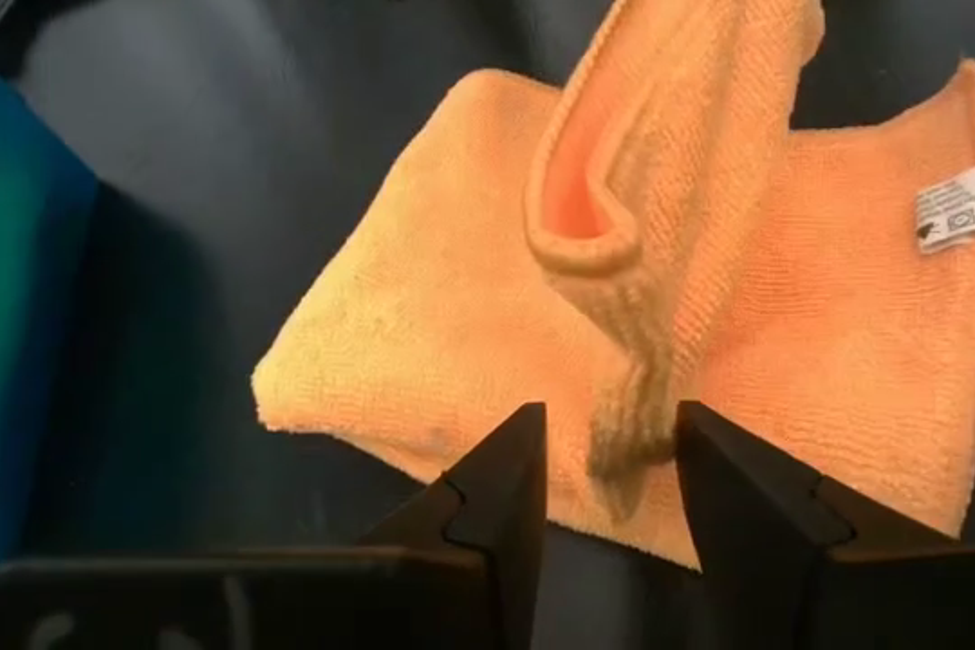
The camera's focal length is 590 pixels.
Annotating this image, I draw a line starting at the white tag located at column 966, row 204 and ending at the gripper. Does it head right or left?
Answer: left
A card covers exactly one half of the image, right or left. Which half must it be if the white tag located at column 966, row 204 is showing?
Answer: left
